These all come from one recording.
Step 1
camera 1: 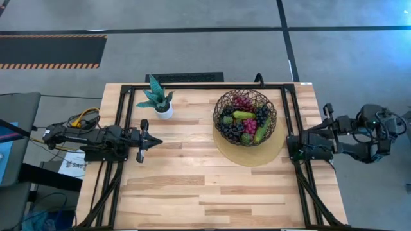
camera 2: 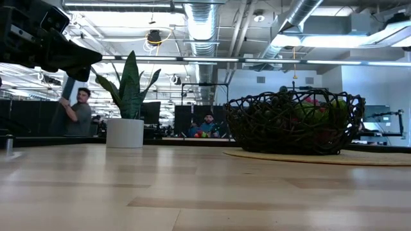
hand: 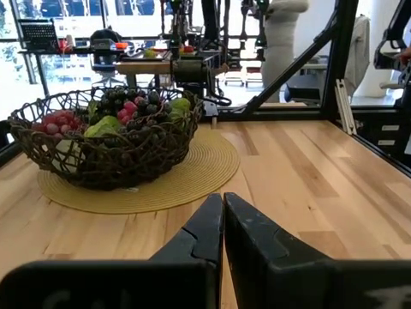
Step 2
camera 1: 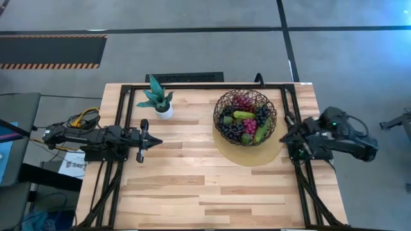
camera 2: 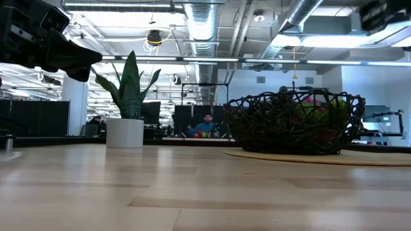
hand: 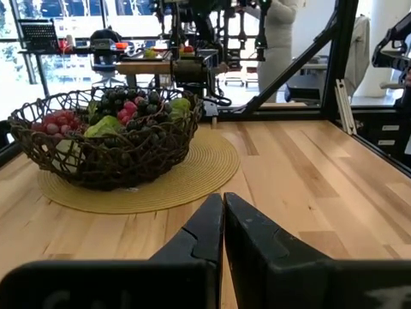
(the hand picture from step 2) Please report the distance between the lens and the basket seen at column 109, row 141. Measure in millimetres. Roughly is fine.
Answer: About 363 millimetres.
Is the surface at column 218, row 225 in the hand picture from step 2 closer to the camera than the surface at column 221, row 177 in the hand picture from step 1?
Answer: Yes.
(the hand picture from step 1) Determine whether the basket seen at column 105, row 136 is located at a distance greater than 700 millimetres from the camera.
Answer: No.
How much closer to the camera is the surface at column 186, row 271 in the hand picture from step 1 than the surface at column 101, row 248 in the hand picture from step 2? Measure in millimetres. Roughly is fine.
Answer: 282 millimetres.
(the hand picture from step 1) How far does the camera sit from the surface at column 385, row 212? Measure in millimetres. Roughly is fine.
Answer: About 384 millimetres.
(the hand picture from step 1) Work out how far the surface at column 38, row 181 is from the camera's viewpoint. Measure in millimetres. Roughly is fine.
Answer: About 453 millimetres.
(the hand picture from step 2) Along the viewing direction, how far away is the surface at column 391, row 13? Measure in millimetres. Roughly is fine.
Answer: About 3118 millimetres.
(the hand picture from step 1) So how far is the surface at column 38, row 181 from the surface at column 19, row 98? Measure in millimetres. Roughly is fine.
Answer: About 4407 millimetres.
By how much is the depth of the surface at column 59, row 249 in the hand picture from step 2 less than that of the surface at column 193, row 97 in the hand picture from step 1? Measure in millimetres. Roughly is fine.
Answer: 194 millimetres.
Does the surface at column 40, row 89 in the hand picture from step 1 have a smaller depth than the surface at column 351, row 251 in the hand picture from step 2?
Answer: No.
